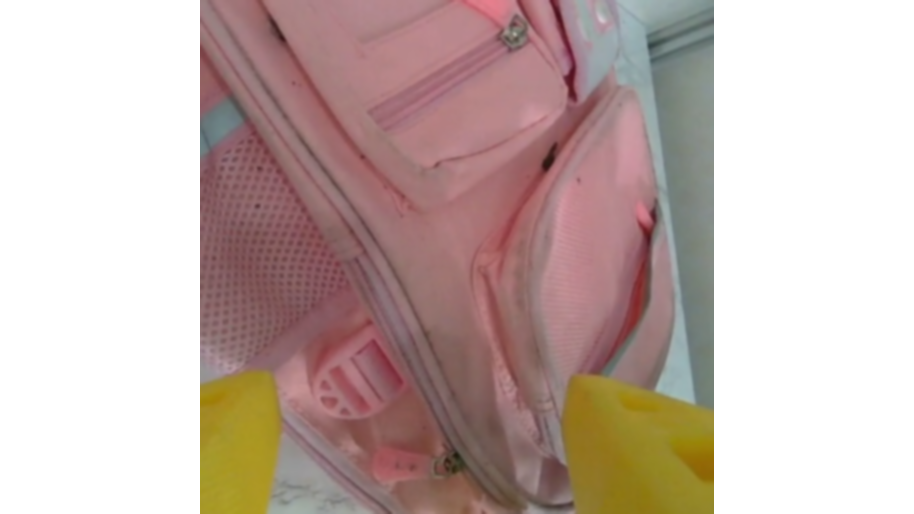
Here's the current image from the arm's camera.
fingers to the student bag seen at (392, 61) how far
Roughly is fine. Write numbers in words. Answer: five inches
